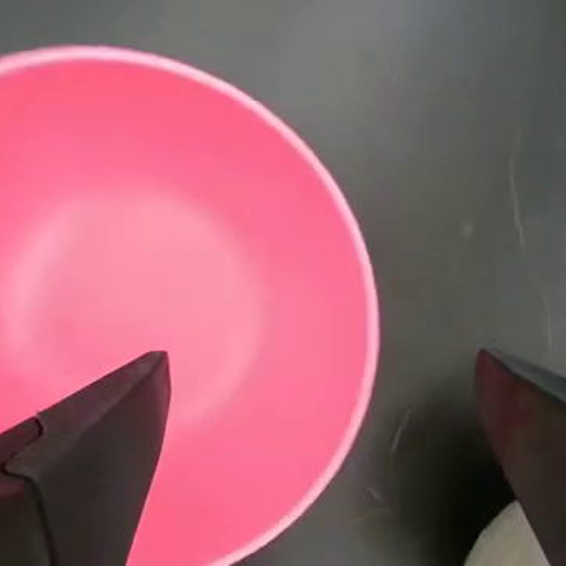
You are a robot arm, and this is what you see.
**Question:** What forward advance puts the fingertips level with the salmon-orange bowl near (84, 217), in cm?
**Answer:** approx. 9.5 cm

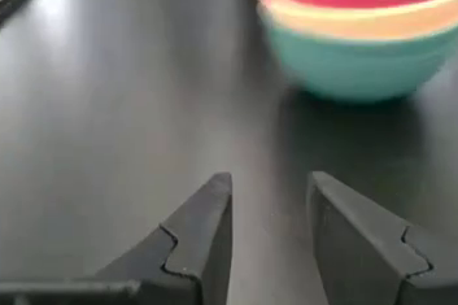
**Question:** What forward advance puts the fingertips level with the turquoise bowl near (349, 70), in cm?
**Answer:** approx. 18.4 cm

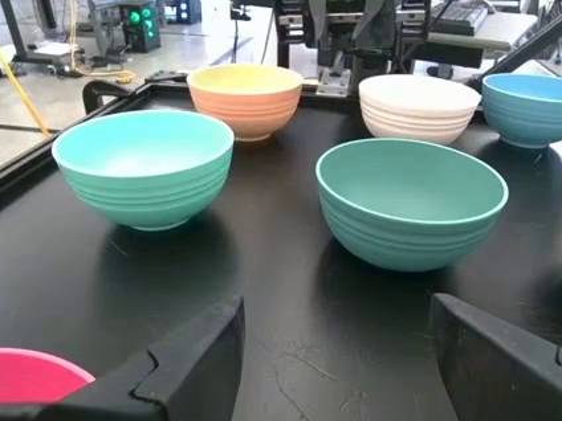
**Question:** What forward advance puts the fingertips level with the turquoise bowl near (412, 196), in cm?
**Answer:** approx. 30.4 cm

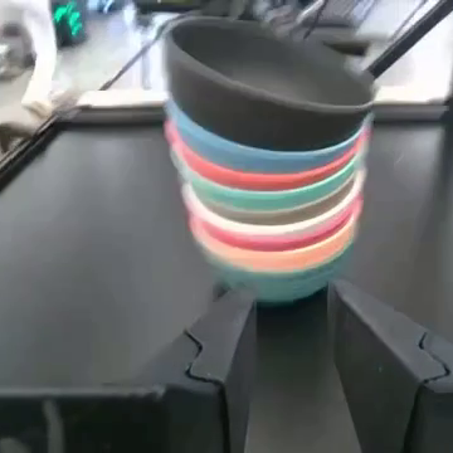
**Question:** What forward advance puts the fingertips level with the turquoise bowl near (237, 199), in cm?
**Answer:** approx. 18.6 cm

